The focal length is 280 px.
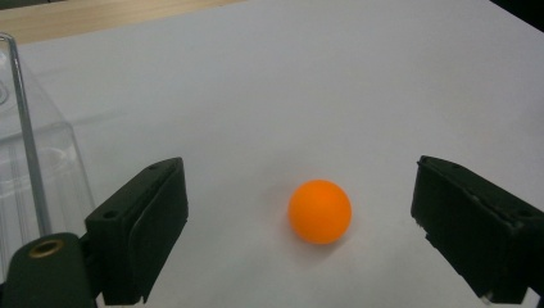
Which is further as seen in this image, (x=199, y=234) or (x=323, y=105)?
(x=323, y=105)

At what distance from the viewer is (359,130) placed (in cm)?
24.9

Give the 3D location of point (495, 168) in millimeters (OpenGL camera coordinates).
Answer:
(200, -13, -247)

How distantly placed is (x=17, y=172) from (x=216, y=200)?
0.134m

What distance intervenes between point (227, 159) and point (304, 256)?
89 mm

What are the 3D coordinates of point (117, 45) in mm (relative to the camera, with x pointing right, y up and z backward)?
(-149, 104, -266)

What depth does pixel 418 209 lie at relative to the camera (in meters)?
0.082

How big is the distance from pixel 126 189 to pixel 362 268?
0.161 m

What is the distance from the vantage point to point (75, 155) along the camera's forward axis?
0.198m

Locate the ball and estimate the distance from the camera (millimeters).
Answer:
(318, 211), 165 millimeters

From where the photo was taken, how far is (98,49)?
259 mm

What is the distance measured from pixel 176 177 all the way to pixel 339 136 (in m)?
0.180

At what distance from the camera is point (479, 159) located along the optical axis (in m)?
0.250

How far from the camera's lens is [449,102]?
288 millimetres

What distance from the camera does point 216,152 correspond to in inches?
8.54

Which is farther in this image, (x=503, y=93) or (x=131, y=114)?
(x=503, y=93)

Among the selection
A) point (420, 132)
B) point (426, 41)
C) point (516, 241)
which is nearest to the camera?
point (516, 241)

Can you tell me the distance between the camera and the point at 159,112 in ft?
0.755
